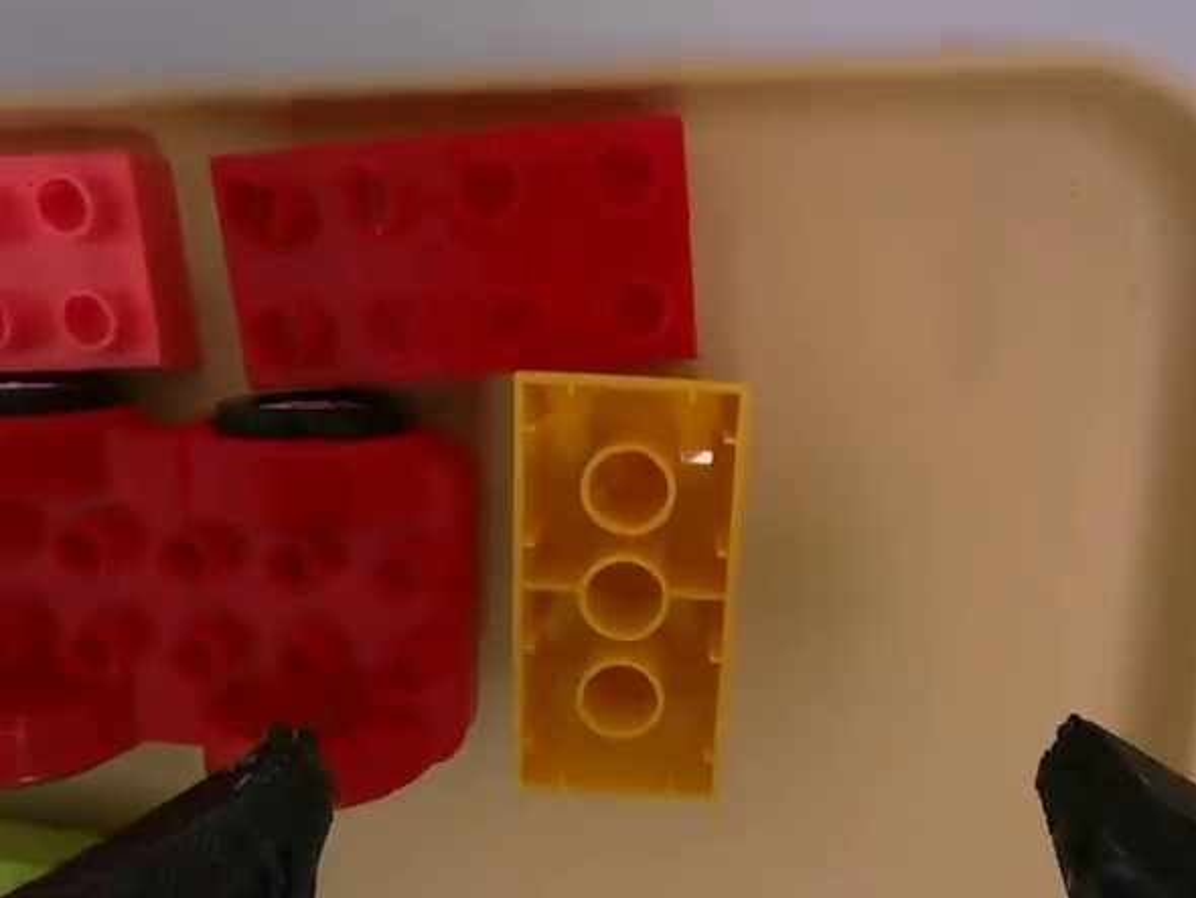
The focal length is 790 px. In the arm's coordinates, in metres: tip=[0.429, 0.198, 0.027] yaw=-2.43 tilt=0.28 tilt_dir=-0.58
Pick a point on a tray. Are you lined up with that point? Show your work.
Tray: pixel (988, 274)
Spot straight below the gripper: (683, 681)
Error right in the image ~ 0.047 m
Error up in the image ~ 0.060 m
Image right, in the arm's axes = (cos(yaw), sin(yaw)) = (cos(-2.43), sin(-2.43)) = (-0.757, -0.653)
Image up, in the arm's axes = (-sin(yaw), cos(yaw)) = (0.653, -0.757)
Move = error right * image right + error up * image up = 0.047 * (-0.757, -0.653) + 0.060 * (0.653, -0.757) = (0.004, -0.076) m
New position = tip + move = (0.429, 0.198) + (0.004, -0.076) = (0.433, 0.122) m
Distance to move = sqrt(0.004**2 + (-0.076)**2) = 0.076 m
Lined up (within 0.02 m)? 0.076 >= 0.02, so no
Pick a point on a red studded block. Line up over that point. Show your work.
Red studded block: pixel (519, 246)
Spot straight below the gripper: (683, 681)
Error right in the image ~ -0.022 m
Error up in the image ~ 0.064 m
Image right, in the arm's axes = (cos(yaw), sin(yaw)) = (cos(-2.43), sin(-2.43)) = (-0.757, -0.653)
Image up, in the arm's axes = (-sin(yaw), cos(yaw)) = (0.653, -0.757)
Move = error right * image right + error up * image up = -0.022 * (-0.757, -0.653) + 0.064 * (0.653, -0.757) = (0.058, -0.034) m
New position = tip + move = (0.429, 0.198) + (0.058, -0.034) = (0.487, 0.164) m
Distance to move = sqrt(0.058**2 + (-0.034)**2) = 0.067 m
Lined up before the move (within 0.02 m)? 0.067 >= 0.02, so no
